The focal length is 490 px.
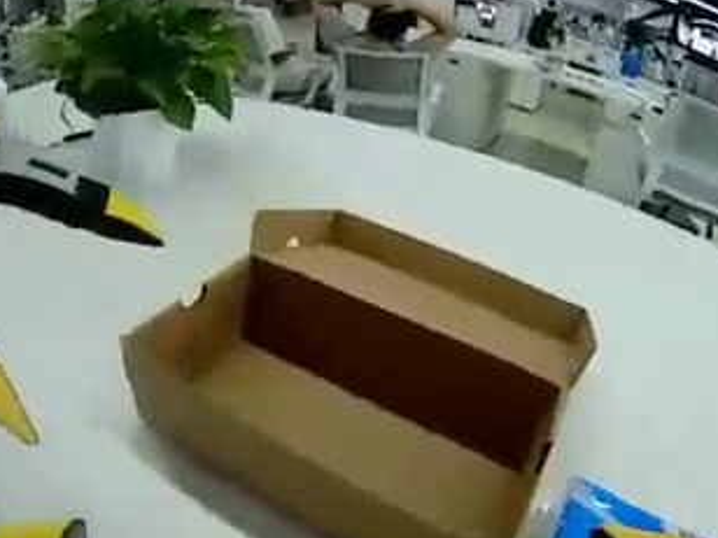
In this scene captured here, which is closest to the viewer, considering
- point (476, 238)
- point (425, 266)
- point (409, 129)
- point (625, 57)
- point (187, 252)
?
point (425, 266)

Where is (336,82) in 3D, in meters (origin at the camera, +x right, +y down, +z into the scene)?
(-0.098, -0.937, 2.346)

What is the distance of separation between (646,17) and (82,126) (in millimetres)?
5882

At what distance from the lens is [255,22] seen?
2.409m

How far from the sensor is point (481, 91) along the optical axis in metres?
3.065

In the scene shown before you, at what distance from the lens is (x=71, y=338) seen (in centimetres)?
43.4

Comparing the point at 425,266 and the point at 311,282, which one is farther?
the point at 425,266

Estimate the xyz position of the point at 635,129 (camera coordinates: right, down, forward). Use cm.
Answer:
(162.5, -84.4, 248.8)

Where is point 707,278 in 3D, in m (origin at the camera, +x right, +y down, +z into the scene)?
(0.623, 0.002, 0.719)

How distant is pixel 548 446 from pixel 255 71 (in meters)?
2.726

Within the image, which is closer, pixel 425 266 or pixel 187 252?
pixel 425 266

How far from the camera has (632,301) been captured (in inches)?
24.16

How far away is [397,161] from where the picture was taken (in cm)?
93.6

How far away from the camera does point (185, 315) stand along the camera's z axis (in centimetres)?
37.3

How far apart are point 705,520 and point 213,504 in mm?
429

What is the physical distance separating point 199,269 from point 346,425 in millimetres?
278

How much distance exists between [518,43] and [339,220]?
552.9 cm

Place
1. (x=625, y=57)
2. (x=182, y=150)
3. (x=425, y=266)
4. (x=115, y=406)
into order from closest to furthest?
(x=115, y=406), (x=425, y=266), (x=182, y=150), (x=625, y=57)

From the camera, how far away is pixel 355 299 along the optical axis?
39.6 centimetres

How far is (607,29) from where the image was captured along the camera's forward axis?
185.74 inches

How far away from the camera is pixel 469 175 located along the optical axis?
3.012 ft

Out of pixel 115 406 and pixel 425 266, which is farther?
pixel 425 266

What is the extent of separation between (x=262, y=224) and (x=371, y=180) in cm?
42.8
